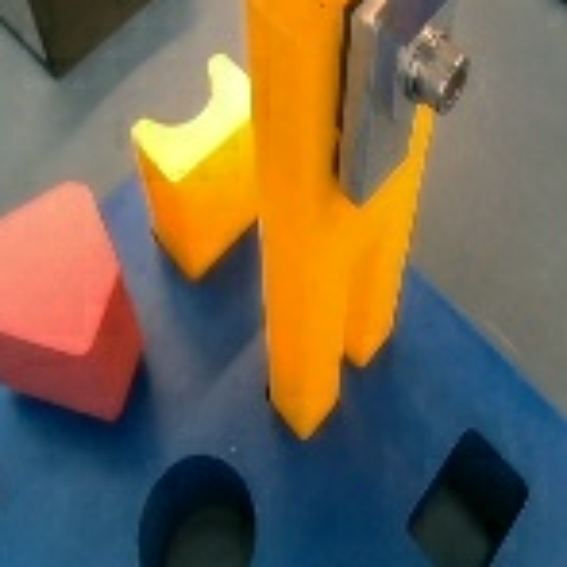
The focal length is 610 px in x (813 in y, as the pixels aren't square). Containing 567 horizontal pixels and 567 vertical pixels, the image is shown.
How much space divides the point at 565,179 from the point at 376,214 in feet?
0.72

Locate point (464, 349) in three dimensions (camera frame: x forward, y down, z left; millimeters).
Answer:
(244, 20, -73)

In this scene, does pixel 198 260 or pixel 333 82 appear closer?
pixel 333 82

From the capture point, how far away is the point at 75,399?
21.8 centimetres

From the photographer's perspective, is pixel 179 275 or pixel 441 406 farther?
pixel 179 275

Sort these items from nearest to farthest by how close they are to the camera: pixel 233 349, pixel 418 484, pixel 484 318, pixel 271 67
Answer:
pixel 271 67 < pixel 418 484 < pixel 233 349 < pixel 484 318

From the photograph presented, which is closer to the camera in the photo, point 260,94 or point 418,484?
point 260,94

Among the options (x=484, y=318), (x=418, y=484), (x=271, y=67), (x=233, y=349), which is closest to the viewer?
(x=271, y=67)

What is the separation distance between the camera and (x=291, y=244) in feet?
0.52

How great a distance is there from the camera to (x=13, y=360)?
0.687ft

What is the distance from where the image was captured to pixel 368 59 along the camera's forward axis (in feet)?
0.37

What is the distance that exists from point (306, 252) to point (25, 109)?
0.935 feet

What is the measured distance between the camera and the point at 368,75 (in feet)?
0.38

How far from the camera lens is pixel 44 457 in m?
0.23

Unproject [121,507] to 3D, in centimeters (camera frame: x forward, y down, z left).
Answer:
(22.1, 6.1, 5.9)

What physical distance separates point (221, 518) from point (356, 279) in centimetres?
10.7

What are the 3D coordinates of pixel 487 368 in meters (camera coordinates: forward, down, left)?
(0.240, 0.025, -0.081)

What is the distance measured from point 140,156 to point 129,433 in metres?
0.08

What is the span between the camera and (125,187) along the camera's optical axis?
0.922 ft

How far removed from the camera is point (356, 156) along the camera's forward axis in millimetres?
129

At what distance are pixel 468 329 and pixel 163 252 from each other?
0.433 feet

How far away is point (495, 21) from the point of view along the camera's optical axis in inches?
15.69

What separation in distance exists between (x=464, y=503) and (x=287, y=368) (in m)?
0.11
